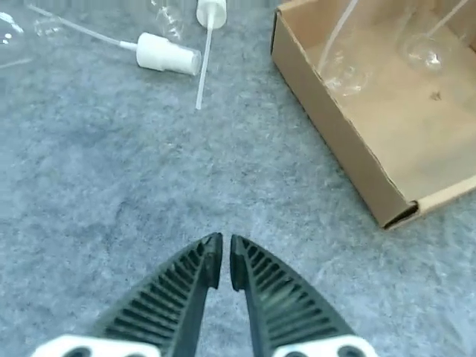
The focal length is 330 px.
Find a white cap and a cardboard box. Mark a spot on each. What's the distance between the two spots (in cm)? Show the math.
White cap: pixel (156, 53), depth ~ 23.3 cm
Cardboard box: pixel (402, 143), depth ~ 22.4 cm
Offset in the image plane ~ 17.8 cm
Depth offset = 23.3 - 22.4 = 0.9 cm
Straight-line distance = sqrt(offset in the image plane**2 + depth offset**2) = sqrt(17.8**2 + 0.9**2) = 17.8 cm
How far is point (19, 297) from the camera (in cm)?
17.8
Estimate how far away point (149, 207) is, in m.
0.202
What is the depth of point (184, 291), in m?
0.096
